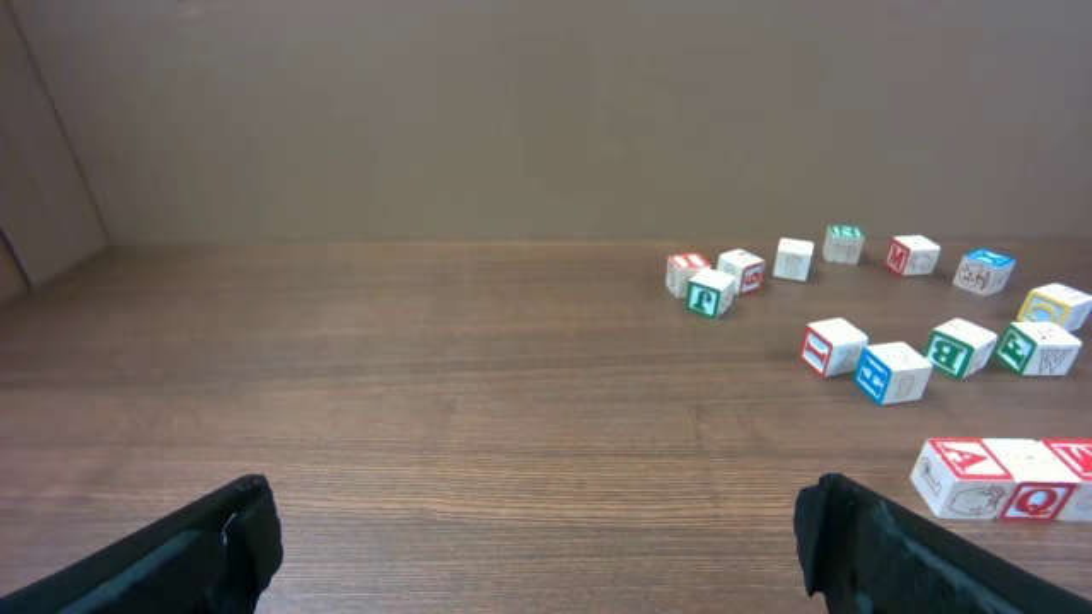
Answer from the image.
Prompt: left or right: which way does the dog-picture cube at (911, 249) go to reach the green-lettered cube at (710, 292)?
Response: left

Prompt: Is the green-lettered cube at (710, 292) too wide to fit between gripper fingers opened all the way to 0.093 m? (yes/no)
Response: no

